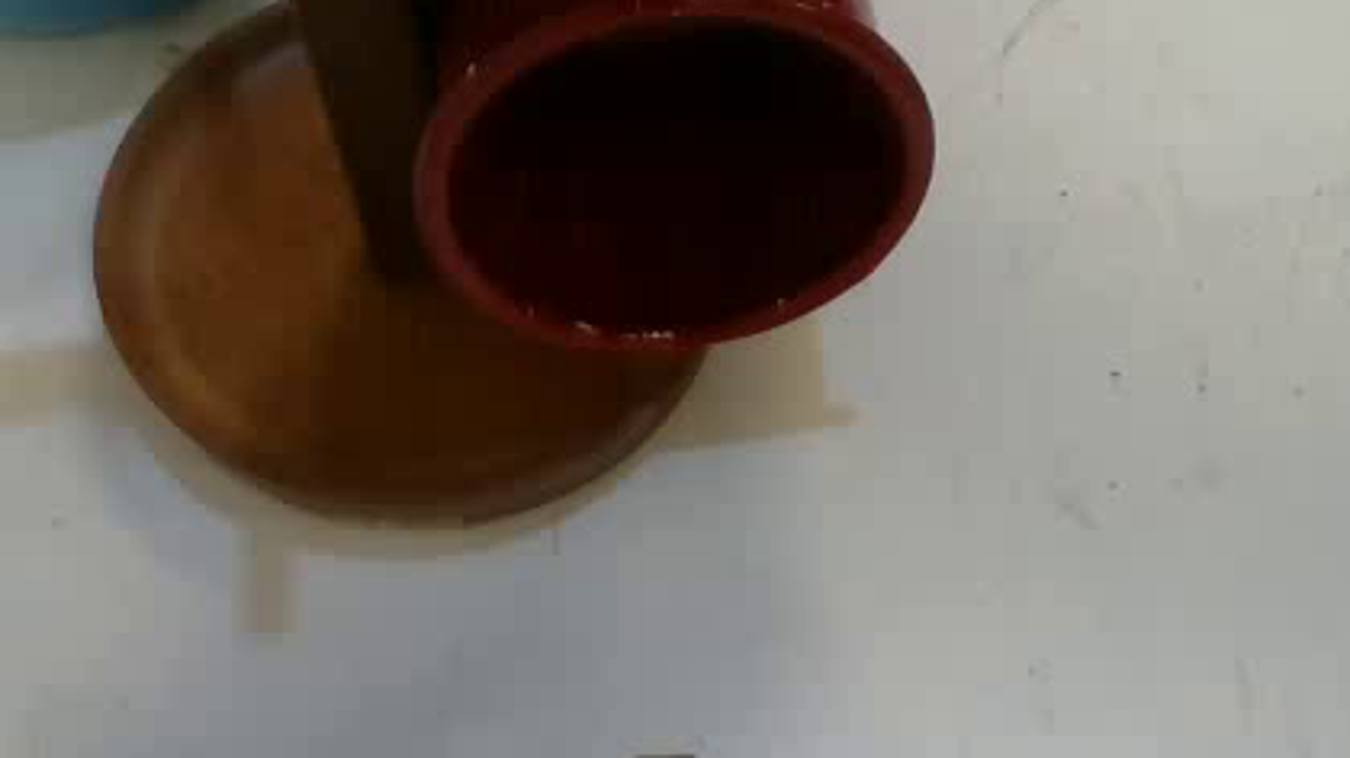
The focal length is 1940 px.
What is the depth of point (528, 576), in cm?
42.9
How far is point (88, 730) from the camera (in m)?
0.414
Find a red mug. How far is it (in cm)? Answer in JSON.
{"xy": [683, 139], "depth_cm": 43.7}
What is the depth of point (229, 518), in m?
0.437
